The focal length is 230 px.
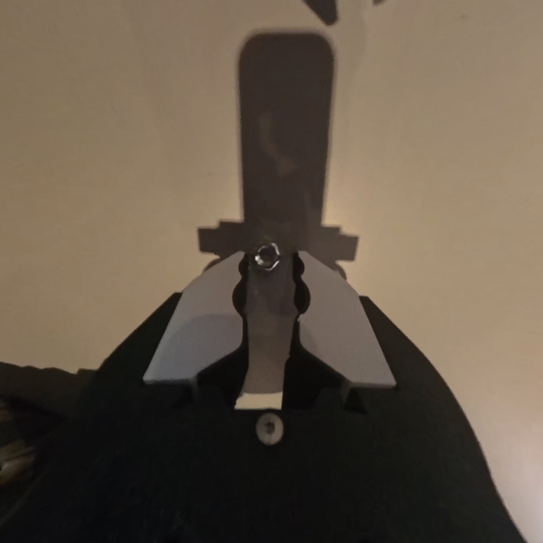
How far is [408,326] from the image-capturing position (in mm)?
159

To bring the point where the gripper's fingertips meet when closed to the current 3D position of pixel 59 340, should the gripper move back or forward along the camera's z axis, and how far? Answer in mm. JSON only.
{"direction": "forward", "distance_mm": 38}

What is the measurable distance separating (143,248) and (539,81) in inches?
9.06

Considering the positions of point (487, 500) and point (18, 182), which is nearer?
point (487, 500)

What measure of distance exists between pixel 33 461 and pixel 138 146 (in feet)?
0.864

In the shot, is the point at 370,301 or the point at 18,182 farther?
the point at 18,182

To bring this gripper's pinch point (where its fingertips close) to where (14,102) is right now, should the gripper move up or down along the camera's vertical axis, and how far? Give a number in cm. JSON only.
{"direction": "up", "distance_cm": 8.4}

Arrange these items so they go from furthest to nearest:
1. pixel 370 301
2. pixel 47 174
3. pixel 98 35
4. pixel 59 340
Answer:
1. pixel 59 340
2. pixel 47 174
3. pixel 98 35
4. pixel 370 301

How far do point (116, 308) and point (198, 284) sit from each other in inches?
4.38

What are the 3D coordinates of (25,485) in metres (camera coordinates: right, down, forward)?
(-0.194, 0.169, 0.180)

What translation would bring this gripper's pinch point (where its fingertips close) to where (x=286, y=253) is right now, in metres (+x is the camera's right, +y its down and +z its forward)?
(0.010, -0.002, 0.003)

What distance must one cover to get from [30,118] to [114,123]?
0.049 m

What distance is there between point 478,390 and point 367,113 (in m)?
0.211

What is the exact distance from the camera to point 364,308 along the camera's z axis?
0.287ft

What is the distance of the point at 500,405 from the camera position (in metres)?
0.177

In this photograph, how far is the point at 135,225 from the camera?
146 mm

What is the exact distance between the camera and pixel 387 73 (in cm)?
11.2

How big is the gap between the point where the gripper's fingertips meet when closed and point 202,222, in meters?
0.049

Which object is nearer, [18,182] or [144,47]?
[144,47]

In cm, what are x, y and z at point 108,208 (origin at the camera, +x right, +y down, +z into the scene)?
(-10.3, -4.0, 14.3)

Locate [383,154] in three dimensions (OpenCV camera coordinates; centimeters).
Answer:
(6.1, -6.4, 12.4)

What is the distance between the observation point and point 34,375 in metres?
0.197

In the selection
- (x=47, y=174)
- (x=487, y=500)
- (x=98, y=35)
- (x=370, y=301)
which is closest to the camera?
(x=487, y=500)

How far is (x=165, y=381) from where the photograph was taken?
0.062 meters

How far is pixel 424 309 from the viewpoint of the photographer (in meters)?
0.154

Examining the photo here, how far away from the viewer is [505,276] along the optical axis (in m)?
0.142
